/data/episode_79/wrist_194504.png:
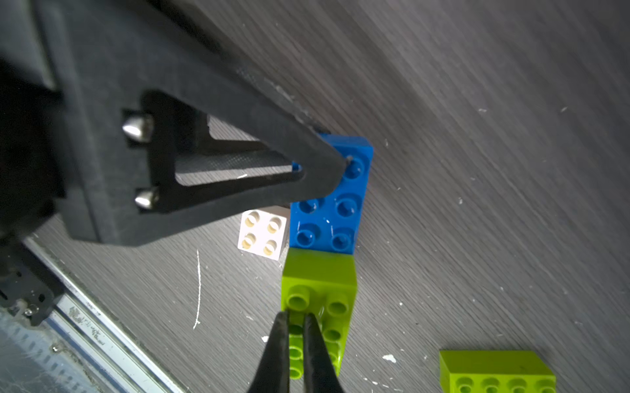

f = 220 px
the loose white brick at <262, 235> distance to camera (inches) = 6.0
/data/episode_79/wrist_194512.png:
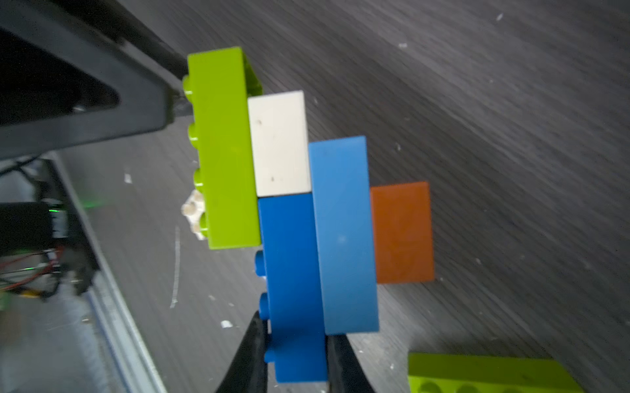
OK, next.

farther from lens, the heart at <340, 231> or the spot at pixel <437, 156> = spot at pixel <437, 156>
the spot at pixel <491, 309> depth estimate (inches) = 4.3
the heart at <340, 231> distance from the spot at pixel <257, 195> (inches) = 1.2
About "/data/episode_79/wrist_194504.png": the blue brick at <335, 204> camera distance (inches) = 3.5
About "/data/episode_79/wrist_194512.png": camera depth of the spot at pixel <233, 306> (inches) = 7.3
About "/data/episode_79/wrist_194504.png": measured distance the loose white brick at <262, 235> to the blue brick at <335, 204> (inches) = 3.1
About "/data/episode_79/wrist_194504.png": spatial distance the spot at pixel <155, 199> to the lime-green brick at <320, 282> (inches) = 2.5
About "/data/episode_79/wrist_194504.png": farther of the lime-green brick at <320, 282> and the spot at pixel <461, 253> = spot at pixel <461, 253>
